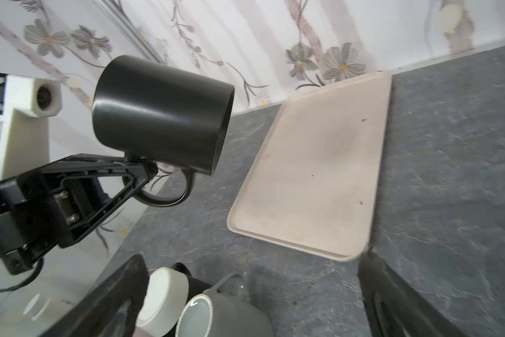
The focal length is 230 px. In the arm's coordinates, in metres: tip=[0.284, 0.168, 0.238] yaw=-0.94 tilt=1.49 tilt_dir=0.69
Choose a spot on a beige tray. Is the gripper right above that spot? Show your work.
Beige tray: at (304, 202)
Spot straight below the gripper: below the picture
Error right in the picture ≈ -0.038 m
Error up in the picture ≈ 0.216 m
Picture right, in the arm's axes = (cos(yaw), sin(yaw)) = (cos(-0.94), sin(-0.94)) = (0.590, -0.808)
Picture up, in the arm's axes = (-sin(yaw), cos(yaw)) = (0.808, 0.590)
Move = error right * picture right + error up * picture up = -0.038 * (0.590, -0.808) + 0.216 * (0.808, 0.590) = (0.152, 0.158) m
New position = tip + move = (0.284, 0.168) + (0.152, 0.158) = (0.436, 0.326) m
Length of the move = sqrt(0.152^2 + 0.158^2) = 0.219 m
Lined up (within 0.02 m)? 0.219 >= 0.02, so no
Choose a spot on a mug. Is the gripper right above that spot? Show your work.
Mug: at (219, 321)
Spot straight below the gripper: below the picture
Error right in the picture ≈ -0.132 m
Error up in the picture ≈ 0.050 m
Picture right, in the arm's axes = (cos(yaw), sin(yaw)) = (cos(-0.94), sin(-0.94)) = (0.590, -0.808)
Picture up, in the arm's axes = (-sin(yaw), cos(yaw)) = (0.808, 0.590)
Move = error right * picture right + error up * picture up = -0.132 * (0.590, -0.808) + 0.050 * (0.808, 0.590) = (-0.037, 0.136) m
New position = tip + move = (0.284, 0.168) + (-0.037, 0.136) = (0.247, 0.304) m
Length of the move = sqrt((-0.037)^2 + 0.136^2) = 0.141 m
Lined up (within 0.02 m)? 0.141 >= 0.02, so no
